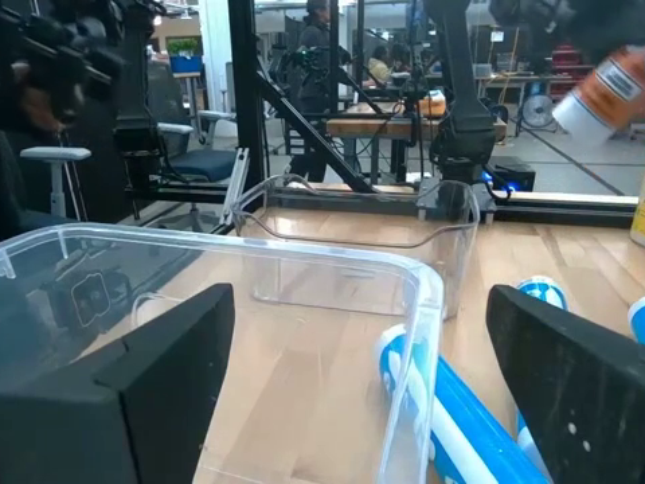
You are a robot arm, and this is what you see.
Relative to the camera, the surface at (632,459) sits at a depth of 2.5 in.
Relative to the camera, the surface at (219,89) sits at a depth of 159.9 in.
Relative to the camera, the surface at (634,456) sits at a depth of 2.5 in.
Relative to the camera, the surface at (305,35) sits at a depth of 89.1 in.
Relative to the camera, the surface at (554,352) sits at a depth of 3.2 in.
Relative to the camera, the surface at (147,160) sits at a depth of 34.2 in.
